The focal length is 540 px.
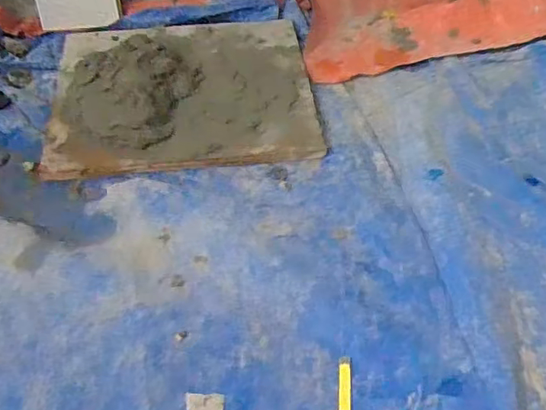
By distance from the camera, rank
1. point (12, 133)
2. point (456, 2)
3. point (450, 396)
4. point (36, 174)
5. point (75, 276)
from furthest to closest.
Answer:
1. point (456, 2)
2. point (12, 133)
3. point (36, 174)
4. point (75, 276)
5. point (450, 396)

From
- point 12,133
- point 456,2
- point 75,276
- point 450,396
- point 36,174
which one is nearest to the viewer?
point 450,396

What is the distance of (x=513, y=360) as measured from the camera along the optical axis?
2.097 ft

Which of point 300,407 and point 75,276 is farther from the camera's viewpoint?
point 75,276

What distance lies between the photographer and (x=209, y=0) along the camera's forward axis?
40.22 inches

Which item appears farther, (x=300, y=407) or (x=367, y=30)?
(x=367, y=30)

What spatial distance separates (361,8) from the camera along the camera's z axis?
39.29 inches

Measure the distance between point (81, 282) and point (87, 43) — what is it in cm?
48.1

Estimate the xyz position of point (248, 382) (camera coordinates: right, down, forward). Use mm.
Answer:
(-28, 204, 642)

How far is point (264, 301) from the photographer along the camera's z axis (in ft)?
2.259

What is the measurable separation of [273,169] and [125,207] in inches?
8.65

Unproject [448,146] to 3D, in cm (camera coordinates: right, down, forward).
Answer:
(27.4, -9.2, 83.4)

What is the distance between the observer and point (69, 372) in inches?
25.56

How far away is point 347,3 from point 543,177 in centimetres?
46.3

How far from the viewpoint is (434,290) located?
69.3cm

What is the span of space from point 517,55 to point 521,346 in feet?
1.760

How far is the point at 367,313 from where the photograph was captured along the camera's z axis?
67.7 centimetres

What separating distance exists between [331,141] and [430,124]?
0.547ft

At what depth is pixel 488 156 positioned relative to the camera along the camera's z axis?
0.821m

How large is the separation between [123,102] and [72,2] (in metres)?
0.351

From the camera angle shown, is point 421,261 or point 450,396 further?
point 421,261

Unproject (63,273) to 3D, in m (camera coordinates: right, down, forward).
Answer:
(-0.272, 0.088, 0.715)

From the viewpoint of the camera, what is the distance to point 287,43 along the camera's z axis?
0.952 meters
